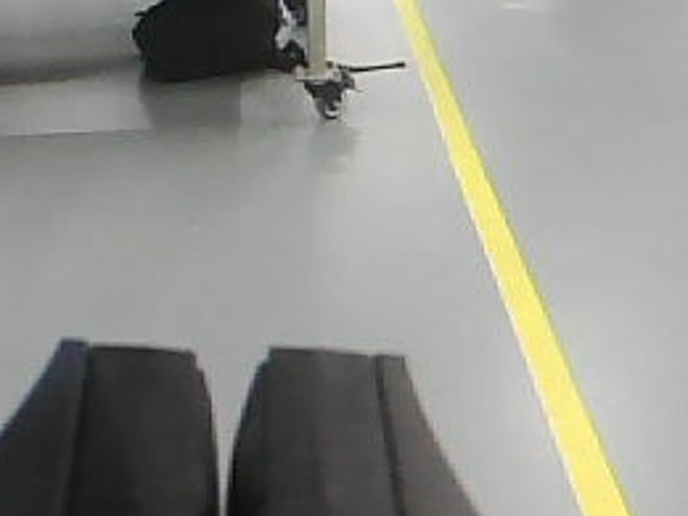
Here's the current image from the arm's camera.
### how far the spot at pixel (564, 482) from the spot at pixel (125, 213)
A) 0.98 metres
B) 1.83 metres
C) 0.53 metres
A)

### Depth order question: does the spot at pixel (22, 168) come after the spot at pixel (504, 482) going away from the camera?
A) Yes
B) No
A)

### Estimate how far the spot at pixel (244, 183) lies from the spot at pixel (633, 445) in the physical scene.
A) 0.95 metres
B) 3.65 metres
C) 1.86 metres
A)

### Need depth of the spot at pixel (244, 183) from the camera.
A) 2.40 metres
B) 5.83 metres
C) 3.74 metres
A)

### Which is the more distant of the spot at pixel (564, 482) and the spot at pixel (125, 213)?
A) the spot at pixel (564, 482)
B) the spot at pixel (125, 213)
B)

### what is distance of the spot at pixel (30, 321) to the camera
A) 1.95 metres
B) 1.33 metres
A)

